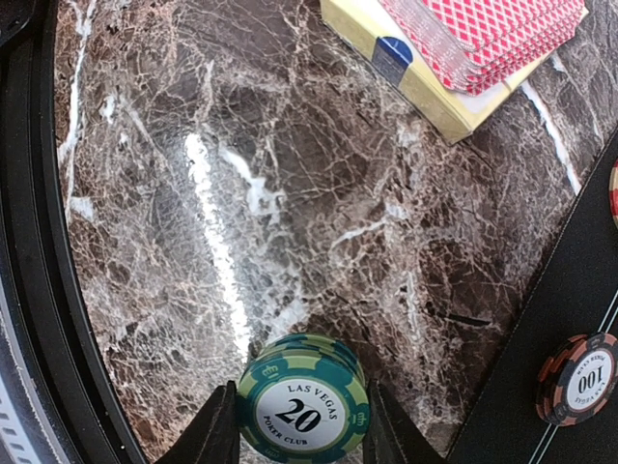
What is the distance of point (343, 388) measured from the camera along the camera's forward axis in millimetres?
78

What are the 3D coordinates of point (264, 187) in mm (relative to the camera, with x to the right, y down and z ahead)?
(-12, -15, 108)

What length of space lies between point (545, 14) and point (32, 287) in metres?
0.22

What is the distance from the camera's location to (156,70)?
111 mm

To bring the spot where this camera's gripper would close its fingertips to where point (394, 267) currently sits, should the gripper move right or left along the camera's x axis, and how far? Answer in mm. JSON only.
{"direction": "right", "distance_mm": 31}

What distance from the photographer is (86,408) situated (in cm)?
11.7

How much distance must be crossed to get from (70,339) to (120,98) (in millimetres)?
105

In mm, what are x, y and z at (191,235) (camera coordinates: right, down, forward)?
(-38, 1, 111)

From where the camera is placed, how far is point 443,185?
103mm

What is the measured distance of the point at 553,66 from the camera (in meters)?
0.10

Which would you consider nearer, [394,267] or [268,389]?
[268,389]

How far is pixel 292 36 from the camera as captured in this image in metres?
0.11

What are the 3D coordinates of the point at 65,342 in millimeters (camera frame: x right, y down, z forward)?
(-105, 49, 117)

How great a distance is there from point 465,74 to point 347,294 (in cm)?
7.6

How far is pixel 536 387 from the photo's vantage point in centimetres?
9.6

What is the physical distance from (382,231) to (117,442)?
14.9cm

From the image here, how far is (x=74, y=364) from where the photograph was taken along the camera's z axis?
117 millimetres

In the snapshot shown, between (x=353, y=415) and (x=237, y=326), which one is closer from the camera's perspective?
(x=353, y=415)

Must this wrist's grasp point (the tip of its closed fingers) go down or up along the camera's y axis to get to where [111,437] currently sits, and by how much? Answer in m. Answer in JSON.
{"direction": "down", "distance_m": 0.043}

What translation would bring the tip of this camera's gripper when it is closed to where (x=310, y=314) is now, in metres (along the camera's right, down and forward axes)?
(0.003, -0.025, 0.014)

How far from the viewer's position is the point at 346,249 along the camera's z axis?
4.18 inches

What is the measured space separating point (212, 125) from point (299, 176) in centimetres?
3.6

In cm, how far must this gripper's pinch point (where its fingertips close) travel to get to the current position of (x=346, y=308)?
3.3

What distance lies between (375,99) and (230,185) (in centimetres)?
5.7

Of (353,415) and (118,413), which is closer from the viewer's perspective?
(353,415)
